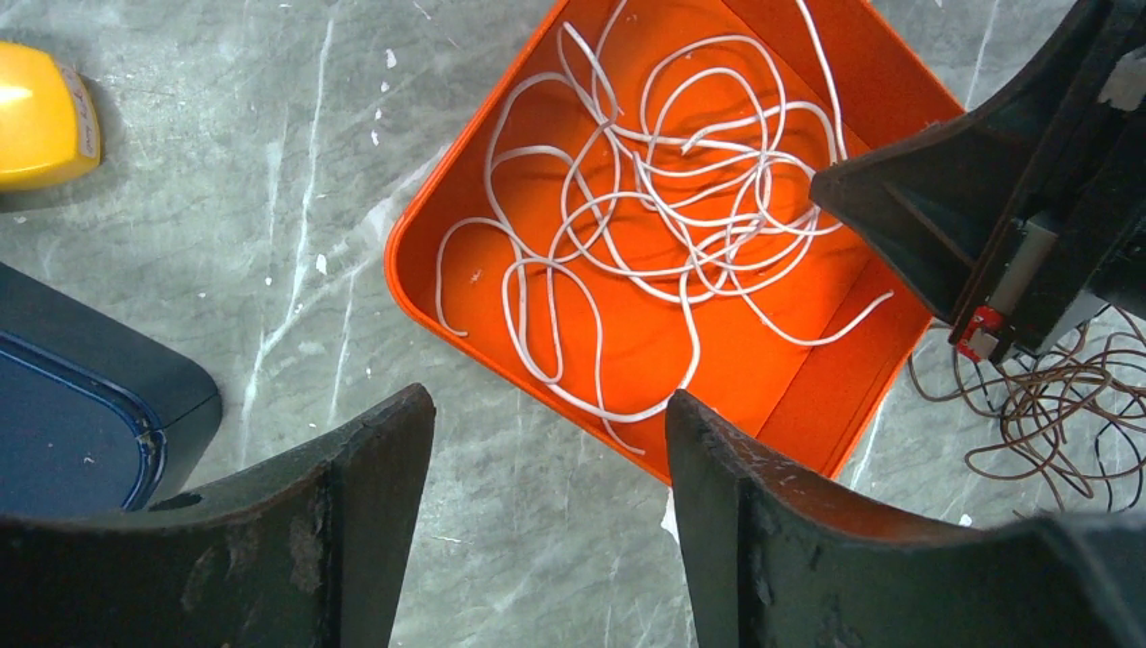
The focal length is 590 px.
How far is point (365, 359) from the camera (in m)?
0.229
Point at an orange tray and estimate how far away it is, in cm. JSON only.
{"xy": [798, 394], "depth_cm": 27.0}
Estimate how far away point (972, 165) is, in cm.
16.6
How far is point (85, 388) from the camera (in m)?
0.155
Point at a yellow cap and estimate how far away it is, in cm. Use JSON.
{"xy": [49, 124], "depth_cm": 17.9}
